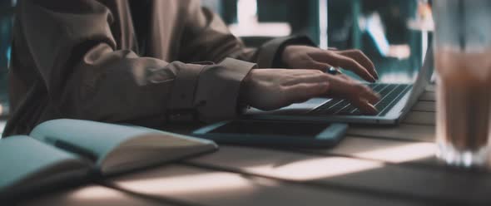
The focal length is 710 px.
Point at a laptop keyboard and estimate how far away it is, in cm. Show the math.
Pixel: (381, 105)
Endpoints: (310, 113), (410, 87)
Size in pixels = √((410 - 310)² + (113 - 87)²) = 103 px
Actual size ≈ 14.9 cm
Distance = focal length × actual size / size in pixels = 710 × 14.9 / 103 = 102.7 cm
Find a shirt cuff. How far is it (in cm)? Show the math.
Pixel: (220, 90)
Endpoints: (203, 120), (237, 60)
Size in pixels = √((237 - 203)² + (120 - 60)²) = 69 px
Actual size ≈ 9.2 cm
Distance = focal length × actual size / size in pixels = 710 × 9.2 / 69 = 94.7 cm
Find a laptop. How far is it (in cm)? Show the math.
Pixel: (352, 115)
Endpoints: (245, 118), (429, 83)
Size in pixels = √((429 - 245)² + (118 - 83)²) = 187 px
Actual size ≈ 25.4 cm
Distance = focal length × actual size / size in pixels = 710 × 25.4 / 187 = 96.4 cm
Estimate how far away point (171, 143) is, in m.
0.766
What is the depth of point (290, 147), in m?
0.800
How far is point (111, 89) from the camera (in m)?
0.967
